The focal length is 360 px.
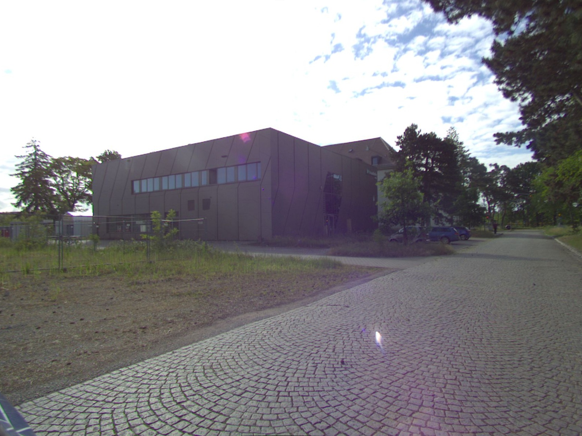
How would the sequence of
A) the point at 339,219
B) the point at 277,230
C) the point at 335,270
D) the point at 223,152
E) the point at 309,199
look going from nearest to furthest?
the point at 335,270 < the point at 277,230 < the point at 223,152 < the point at 309,199 < the point at 339,219

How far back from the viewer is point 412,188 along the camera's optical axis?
22496mm

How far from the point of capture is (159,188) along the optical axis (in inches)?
1603

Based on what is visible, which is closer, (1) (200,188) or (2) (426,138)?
(1) (200,188)

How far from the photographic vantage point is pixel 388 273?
1172 centimetres

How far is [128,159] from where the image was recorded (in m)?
44.0

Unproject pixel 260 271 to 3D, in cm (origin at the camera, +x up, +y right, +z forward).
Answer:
(-176, -104, 1234)

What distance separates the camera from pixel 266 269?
1208 cm

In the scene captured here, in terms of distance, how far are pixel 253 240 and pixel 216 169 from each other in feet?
30.8

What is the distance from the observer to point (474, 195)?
49.2m

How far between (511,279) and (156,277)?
10422 millimetres

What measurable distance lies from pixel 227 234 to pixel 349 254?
18577 mm

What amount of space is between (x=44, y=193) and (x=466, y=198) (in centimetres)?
8263

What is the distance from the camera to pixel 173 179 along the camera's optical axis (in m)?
42.4

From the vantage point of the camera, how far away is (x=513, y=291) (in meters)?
8.25

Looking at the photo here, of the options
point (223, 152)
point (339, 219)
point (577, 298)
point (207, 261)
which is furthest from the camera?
point (339, 219)

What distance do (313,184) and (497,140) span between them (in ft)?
58.1

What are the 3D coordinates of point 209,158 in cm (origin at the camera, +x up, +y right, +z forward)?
(586, -822, 3635)

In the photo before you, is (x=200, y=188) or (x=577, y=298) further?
(x=200, y=188)

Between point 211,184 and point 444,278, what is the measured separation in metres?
29.8

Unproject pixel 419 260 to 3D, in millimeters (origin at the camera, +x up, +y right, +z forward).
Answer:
(-1873, 5798, 16546)

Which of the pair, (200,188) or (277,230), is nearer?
(277,230)

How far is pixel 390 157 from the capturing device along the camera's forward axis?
61563mm
